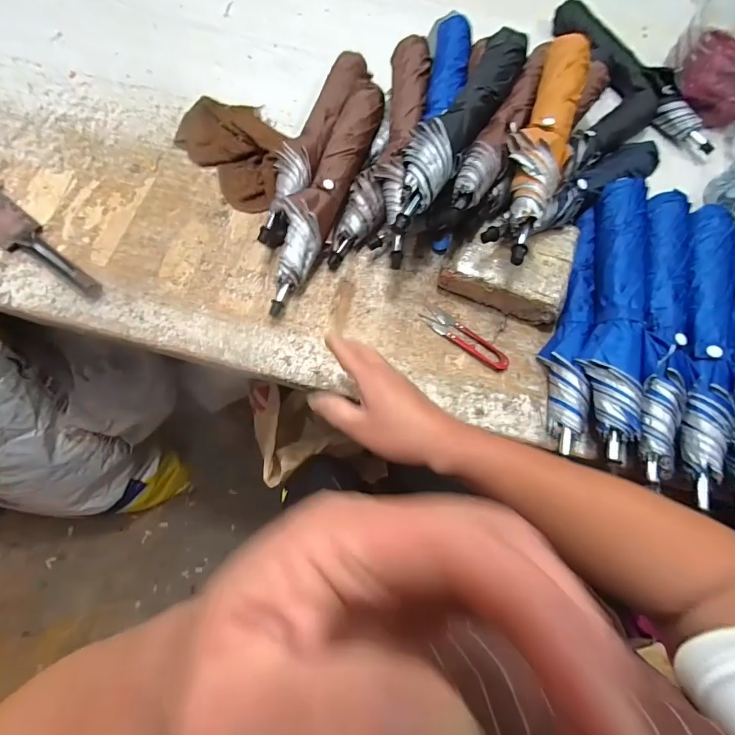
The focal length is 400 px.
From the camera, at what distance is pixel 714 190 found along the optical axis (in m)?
0.555

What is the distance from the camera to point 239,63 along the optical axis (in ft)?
2.058

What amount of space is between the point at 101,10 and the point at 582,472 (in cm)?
97.5

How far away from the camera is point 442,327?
0.477 meters

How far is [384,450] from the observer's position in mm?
298

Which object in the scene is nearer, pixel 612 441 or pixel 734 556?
pixel 734 556

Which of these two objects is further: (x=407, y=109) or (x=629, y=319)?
(x=407, y=109)

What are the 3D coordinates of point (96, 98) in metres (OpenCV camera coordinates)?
(-0.399, -0.396, 0.584)

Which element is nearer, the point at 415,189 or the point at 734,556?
the point at 734,556

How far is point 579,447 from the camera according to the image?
0.442 metres

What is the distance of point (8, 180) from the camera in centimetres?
51.7

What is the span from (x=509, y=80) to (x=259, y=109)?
13.86 inches

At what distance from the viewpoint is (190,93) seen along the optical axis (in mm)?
598

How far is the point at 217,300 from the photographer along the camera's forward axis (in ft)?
1.555

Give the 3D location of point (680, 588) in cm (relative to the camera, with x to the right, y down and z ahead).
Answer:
(18.3, 12.9, 23.2)

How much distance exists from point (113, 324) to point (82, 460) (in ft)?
1.685

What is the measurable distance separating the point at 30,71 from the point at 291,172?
474 mm

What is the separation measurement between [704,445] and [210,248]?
581 millimetres

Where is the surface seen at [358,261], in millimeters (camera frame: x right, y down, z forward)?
(-11, -135, 505)

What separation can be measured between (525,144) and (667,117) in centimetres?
37.8

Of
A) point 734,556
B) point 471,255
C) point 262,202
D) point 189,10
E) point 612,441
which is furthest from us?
point 189,10

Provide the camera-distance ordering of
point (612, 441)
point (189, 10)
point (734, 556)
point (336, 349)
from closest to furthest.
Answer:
point (734, 556), point (336, 349), point (612, 441), point (189, 10)

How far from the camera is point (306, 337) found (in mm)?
461
